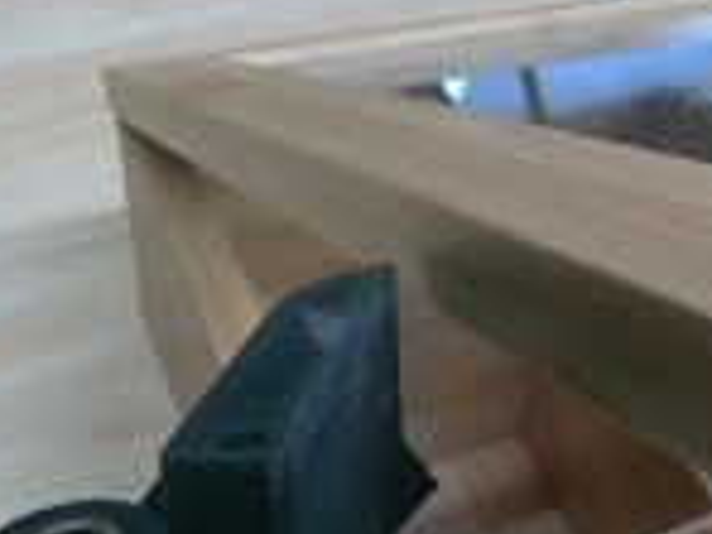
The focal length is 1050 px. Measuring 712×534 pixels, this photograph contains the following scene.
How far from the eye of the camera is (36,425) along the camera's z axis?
29.3cm

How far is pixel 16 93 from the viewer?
0.39 metres

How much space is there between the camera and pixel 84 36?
1.343 ft

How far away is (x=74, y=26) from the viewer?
16.28 inches

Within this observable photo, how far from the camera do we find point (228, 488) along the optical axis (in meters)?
0.07

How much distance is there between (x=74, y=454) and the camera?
287 mm

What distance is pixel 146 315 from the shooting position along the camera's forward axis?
0.31 m
